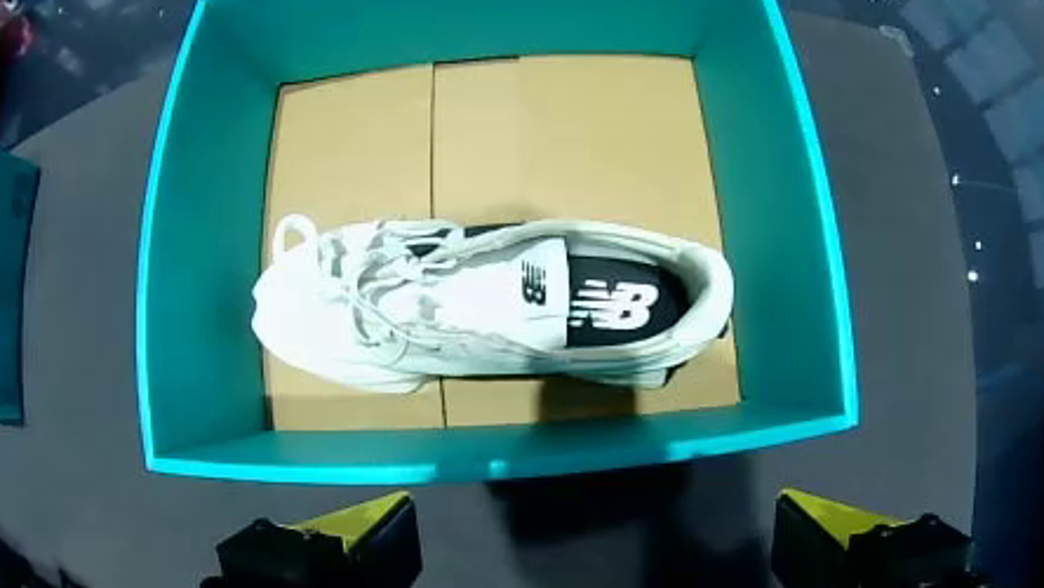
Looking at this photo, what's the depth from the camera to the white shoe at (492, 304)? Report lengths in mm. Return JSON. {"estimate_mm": 240}
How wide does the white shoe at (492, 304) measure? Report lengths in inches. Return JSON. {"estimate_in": 3.0}
